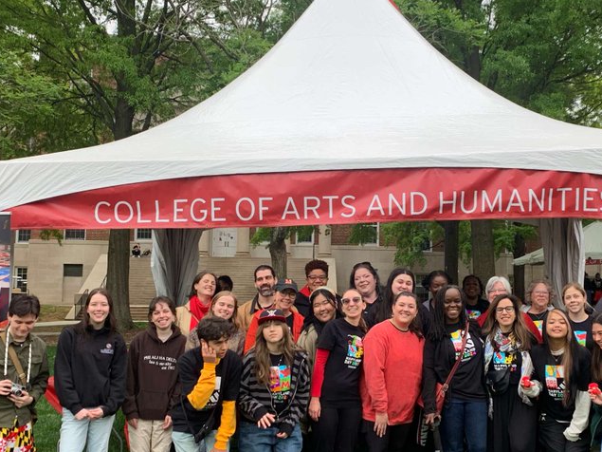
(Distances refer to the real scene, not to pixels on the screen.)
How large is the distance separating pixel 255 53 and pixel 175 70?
11.0 feet

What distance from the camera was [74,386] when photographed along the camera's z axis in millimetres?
5277

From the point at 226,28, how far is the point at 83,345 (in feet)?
36.2

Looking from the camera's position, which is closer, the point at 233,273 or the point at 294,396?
the point at 294,396

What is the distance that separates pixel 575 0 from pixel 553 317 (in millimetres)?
12261

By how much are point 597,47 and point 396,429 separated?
13.0 meters

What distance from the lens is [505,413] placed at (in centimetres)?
534

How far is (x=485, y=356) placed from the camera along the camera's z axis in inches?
208

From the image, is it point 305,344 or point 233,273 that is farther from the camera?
point 233,273

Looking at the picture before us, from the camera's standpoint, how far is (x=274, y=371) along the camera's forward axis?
497cm

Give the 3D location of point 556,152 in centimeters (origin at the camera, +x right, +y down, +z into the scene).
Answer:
(203, -58, 564)

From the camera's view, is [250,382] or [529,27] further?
[529,27]

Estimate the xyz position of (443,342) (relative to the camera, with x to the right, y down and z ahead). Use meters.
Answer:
(1.07, 0.87, 5.36)

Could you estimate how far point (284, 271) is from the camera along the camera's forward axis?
1841 cm

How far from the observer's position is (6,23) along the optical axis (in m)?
16.5

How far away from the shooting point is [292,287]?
5.97 meters

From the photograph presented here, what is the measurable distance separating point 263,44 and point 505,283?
8827 mm

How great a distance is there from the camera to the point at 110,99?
17.4 metres

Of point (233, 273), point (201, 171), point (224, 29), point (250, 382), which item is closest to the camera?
point (250, 382)

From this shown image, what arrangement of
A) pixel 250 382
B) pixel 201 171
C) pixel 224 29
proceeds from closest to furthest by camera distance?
pixel 250 382 → pixel 201 171 → pixel 224 29

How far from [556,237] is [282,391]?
4.05m

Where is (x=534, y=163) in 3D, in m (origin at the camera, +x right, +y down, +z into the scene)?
(1.84, -0.49, 5.64)

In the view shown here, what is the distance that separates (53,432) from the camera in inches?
368
